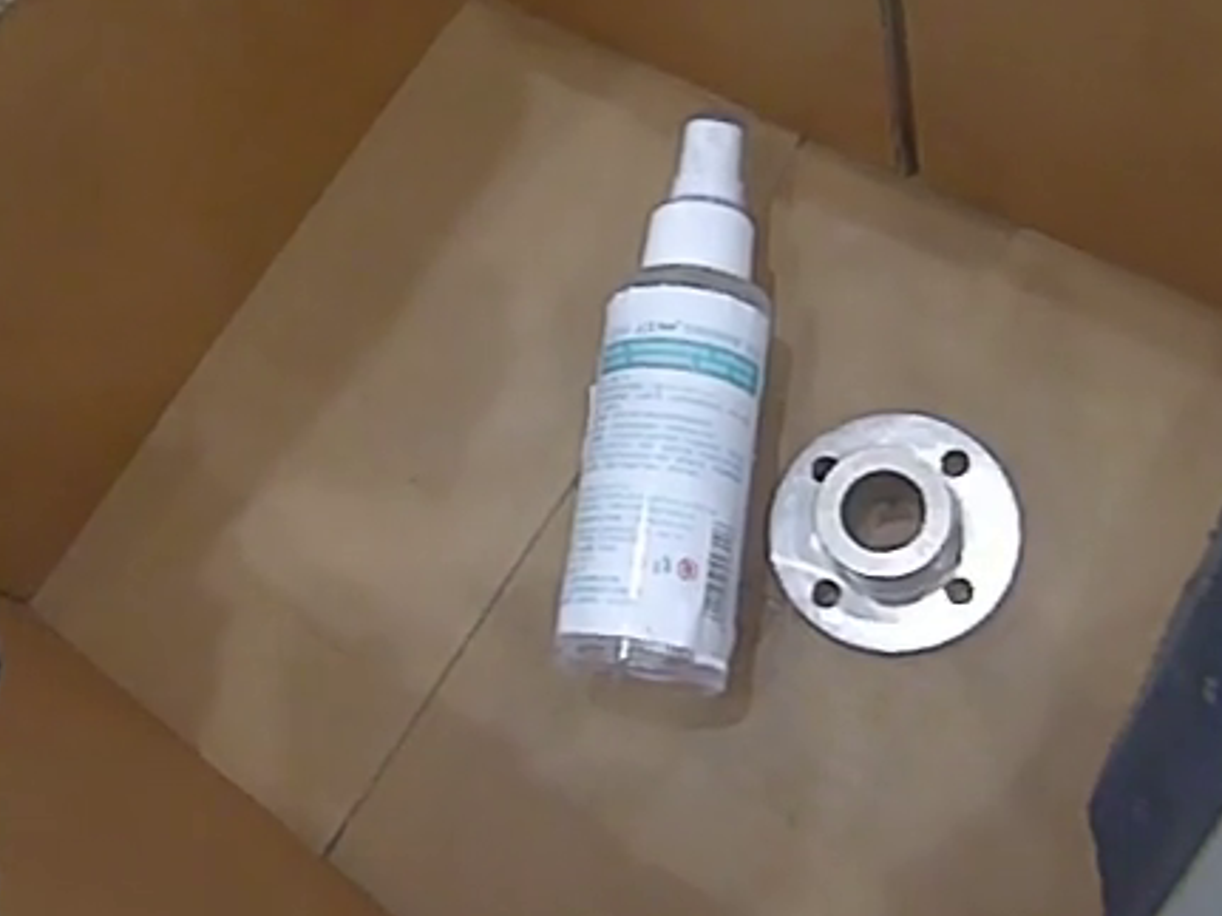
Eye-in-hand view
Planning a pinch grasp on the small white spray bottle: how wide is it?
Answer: Roughly 39 millimeters.
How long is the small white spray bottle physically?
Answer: Roughly 138 millimeters.
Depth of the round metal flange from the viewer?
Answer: Roughly 316 millimeters.
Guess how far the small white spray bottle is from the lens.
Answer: Roughly 303 millimeters.
